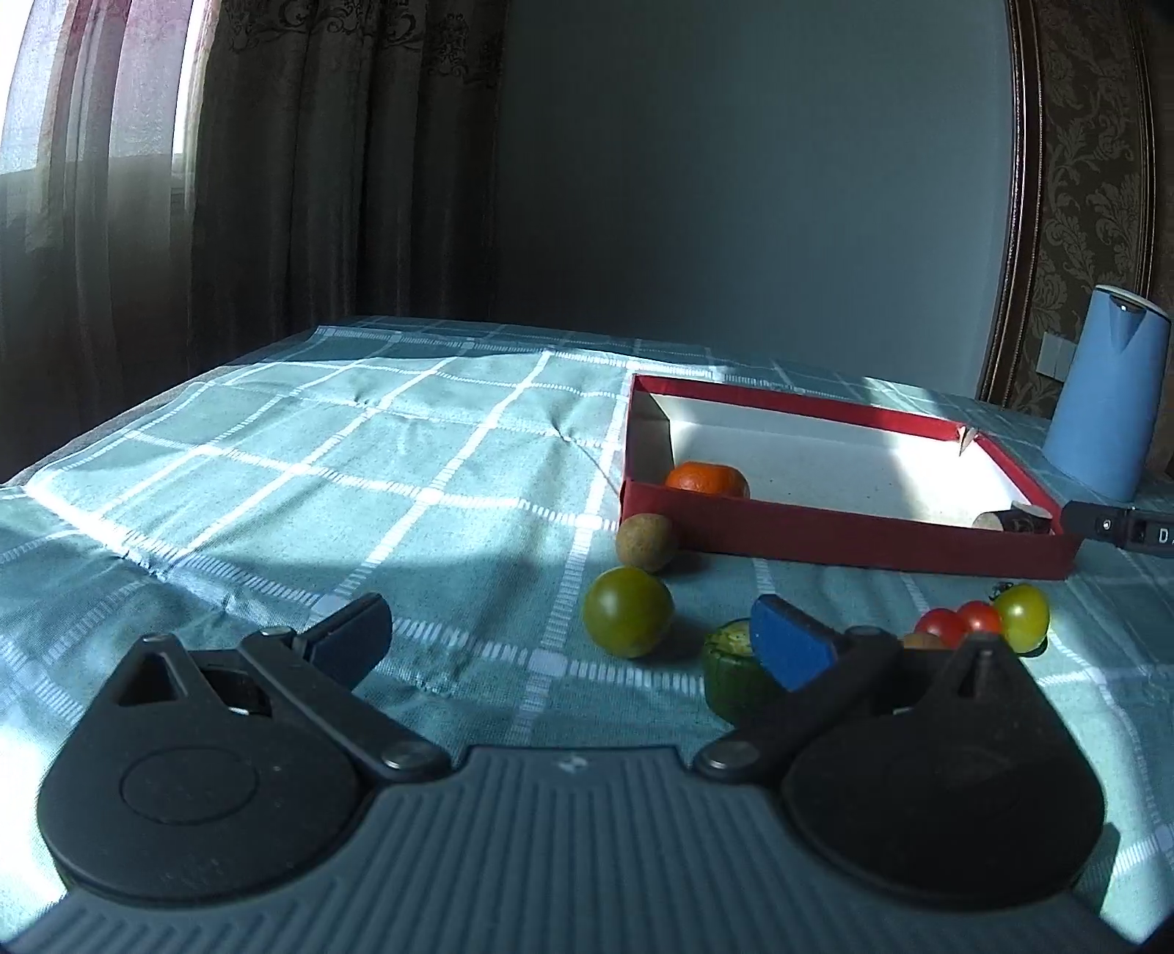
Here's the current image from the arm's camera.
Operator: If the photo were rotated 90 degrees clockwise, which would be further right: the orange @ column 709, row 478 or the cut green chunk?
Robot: The orange.
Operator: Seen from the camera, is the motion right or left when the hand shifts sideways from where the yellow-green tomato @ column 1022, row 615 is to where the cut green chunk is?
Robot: Left.
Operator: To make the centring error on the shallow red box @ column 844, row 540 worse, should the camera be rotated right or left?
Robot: Left.
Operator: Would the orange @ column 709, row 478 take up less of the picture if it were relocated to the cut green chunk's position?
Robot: No.
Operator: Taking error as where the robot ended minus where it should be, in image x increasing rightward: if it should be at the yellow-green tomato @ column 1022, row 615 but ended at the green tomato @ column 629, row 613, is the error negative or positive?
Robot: Negative.
